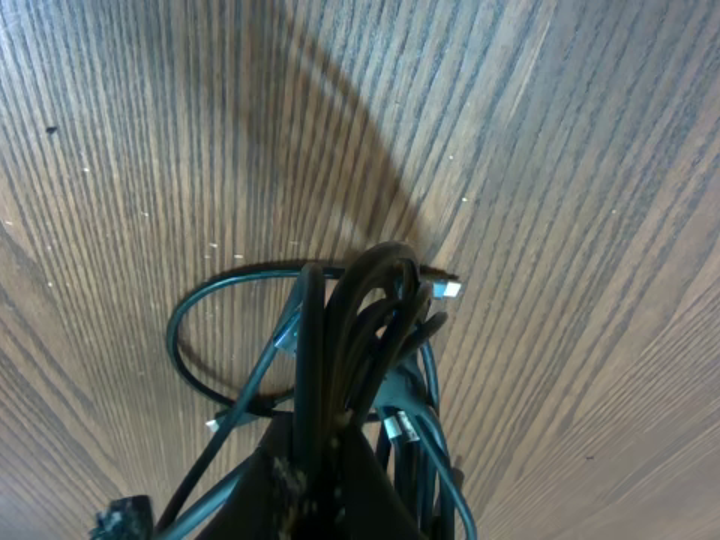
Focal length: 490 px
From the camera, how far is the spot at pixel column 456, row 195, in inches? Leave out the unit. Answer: 7.0
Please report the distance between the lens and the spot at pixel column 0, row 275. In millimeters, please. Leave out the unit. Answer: 185
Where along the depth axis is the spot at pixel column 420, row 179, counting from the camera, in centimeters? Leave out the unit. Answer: 17.3
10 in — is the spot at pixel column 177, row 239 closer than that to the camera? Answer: yes
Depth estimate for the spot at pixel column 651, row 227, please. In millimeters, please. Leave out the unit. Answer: 199
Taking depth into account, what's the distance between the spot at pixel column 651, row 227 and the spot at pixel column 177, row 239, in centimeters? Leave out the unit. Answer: 18.4
